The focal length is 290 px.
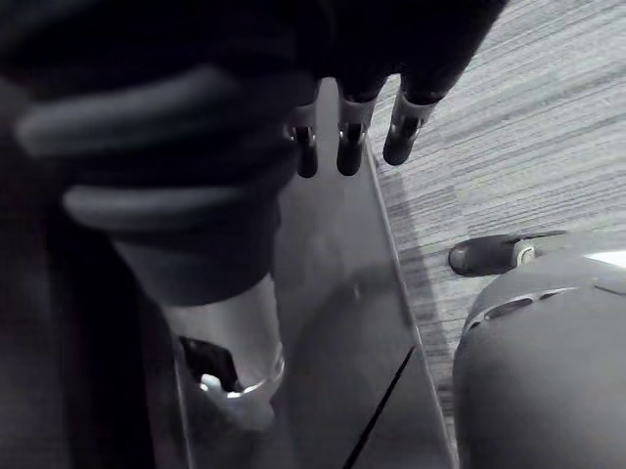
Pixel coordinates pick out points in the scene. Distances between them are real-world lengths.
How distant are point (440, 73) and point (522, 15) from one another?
67.5 centimetres

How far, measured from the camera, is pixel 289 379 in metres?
0.139

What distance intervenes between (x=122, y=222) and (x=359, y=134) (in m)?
0.136

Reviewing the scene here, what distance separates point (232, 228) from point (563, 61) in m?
0.700

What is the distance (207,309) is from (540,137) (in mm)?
641

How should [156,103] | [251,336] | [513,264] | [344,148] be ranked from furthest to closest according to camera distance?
[513,264] → [344,148] → [251,336] → [156,103]

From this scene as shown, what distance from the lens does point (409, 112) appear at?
123 mm

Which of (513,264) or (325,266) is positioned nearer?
(325,266)

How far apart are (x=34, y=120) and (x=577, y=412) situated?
14.0 cm

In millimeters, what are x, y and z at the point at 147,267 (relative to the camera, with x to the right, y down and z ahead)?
(-29, 4, 54)

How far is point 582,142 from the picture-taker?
47.1 centimetres

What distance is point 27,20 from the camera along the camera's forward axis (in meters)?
0.032

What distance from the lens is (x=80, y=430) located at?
60 millimetres

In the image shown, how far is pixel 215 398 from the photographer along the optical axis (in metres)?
0.071

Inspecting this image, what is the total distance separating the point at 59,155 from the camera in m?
0.043

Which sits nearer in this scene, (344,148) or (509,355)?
(509,355)

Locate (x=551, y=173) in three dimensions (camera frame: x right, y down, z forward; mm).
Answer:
(413, -122, 489)

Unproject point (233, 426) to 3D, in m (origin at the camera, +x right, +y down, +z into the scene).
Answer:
(-0.024, 0.062, 0.101)

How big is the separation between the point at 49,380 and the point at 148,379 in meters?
0.022

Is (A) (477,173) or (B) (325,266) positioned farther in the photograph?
(A) (477,173)

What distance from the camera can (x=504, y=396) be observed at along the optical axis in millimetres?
104

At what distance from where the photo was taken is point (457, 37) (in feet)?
0.210

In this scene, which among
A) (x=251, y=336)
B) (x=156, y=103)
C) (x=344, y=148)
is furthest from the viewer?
(x=344, y=148)
